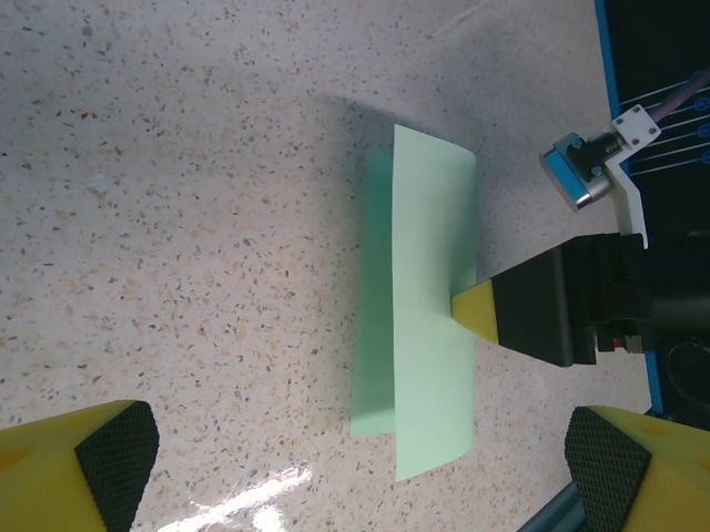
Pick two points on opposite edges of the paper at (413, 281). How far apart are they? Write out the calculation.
Actual size ≈ 19.8 cm
Endpoints: (411, 476), (416, 132)
Apparent size = √((416 - 411)² + (476 - 132)²) = 344 px
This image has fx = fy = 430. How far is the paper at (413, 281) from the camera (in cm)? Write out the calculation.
Distance = focal length · actual size / apparent size = 430 · 19.8 / 344 = 24.8 cm
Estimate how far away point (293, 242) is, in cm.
25.1
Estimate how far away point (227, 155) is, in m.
0.230
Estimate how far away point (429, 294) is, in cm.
25.6
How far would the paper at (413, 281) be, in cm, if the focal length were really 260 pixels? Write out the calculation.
Distance = focal length · actual size / apparent size = 260 · 19.8 / 344 = 15.0 cm
